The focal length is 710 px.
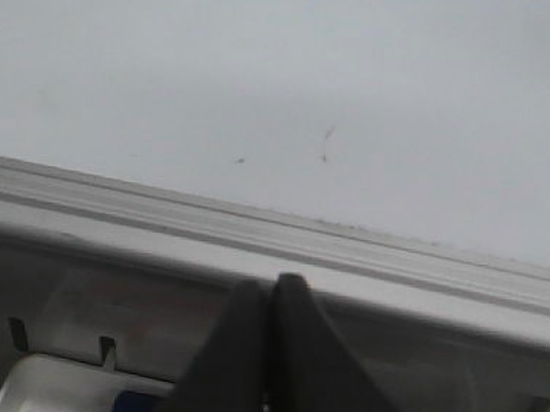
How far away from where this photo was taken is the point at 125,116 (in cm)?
20.3

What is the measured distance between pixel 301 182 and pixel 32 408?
184 mm

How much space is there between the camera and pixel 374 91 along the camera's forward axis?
201mm

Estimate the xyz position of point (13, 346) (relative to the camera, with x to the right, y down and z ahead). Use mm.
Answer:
(-122, 65, 342)

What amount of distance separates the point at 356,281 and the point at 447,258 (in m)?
0.026

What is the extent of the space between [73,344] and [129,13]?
0.183m

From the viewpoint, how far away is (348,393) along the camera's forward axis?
8.2 cm

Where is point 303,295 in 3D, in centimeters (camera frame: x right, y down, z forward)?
(0.4, 1.3, 10.8)

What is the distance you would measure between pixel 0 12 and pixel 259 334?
153mm

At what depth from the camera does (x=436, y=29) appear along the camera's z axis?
0.201 m

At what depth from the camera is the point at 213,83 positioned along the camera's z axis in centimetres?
20.2

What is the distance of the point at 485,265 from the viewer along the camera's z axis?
0.196 meters

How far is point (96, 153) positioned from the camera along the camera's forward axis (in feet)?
0.659

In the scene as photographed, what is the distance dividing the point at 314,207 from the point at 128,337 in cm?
15.5

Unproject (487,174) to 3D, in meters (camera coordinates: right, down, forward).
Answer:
(0.059, -0.009, 0.199)

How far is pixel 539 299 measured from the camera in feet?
0.641

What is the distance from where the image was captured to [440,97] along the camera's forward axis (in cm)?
20.0

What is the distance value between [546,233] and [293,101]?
0.079 metres
